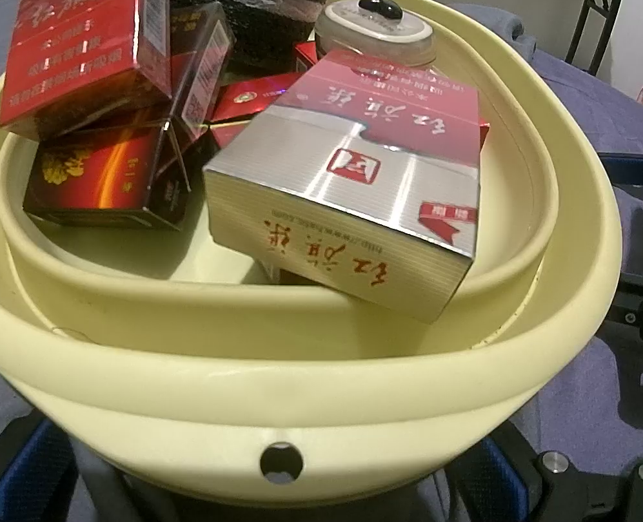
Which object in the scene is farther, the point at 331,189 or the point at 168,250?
the point at 168,250

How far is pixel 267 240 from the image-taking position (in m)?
0.087

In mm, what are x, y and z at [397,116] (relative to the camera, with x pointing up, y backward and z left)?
(39, -101, -22)

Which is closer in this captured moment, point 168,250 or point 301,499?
point 301,499

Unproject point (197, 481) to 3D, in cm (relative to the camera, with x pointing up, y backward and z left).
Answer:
(-4.1, -6.2, 2.1)

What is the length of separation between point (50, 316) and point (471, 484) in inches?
4.86

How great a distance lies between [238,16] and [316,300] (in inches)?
5.89

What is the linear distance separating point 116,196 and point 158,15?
6.2 centimetres

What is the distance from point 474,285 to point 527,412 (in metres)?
0.055

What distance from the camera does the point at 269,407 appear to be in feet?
0.223

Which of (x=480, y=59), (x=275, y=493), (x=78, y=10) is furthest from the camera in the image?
(x=480, y=59)

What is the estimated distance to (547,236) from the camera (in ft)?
0.379

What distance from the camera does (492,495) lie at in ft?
0.240

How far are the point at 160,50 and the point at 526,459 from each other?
0.490 feet

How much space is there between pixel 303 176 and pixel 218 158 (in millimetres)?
19

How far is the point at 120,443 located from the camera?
6.2 cm

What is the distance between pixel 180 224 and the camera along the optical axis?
12.8 cm

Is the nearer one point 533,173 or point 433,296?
point 433,296

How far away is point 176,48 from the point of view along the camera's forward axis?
0.401ft

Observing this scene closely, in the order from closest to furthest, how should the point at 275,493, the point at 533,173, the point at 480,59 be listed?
the point at 275,493 < the point at 533,173 < the point at 480,59

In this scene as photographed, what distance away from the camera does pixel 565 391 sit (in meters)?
0.118

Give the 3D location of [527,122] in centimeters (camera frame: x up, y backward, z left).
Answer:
(6.0, -15.2, -9.5)

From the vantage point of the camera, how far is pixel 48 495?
2.45 inches
